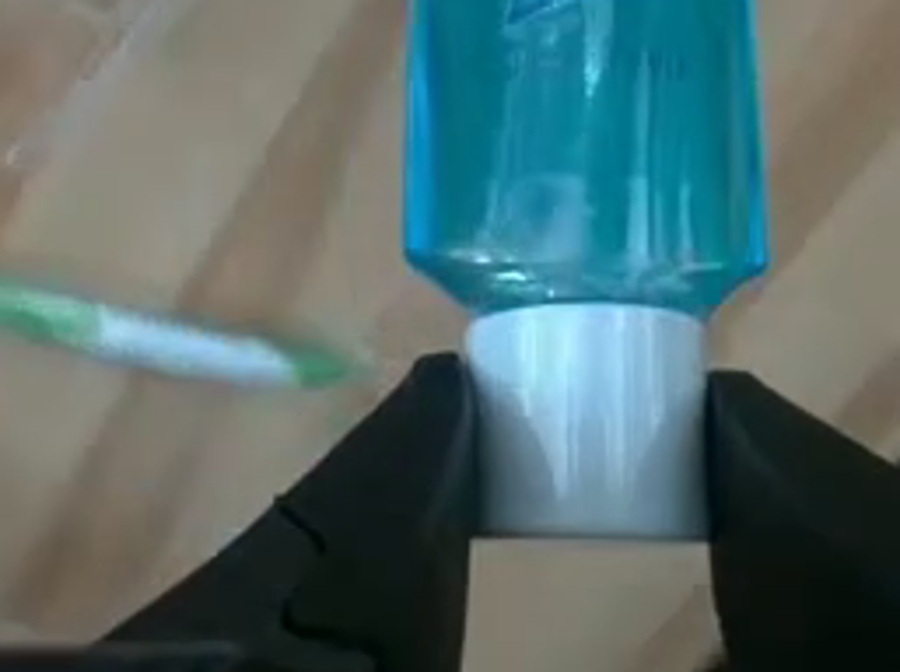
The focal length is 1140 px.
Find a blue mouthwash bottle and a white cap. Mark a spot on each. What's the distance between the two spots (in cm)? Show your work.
Blue mouthwash bottle: at (583, 78), depth ~ 10.5 cm
White cap: at (583, 365), depth ~ 9.9 cm
Gap across the image ~ 2.6 cm
Depth gap = 10.5 - 9.9 = 0.6 cm
Total distance = sqrt(gap across the image**2 + depth gap**2) = sqrt(2.6**2 + 0.6**2) = 2.7 cm
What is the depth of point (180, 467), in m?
0.305
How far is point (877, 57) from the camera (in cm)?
26.3
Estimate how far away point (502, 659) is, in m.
0.332
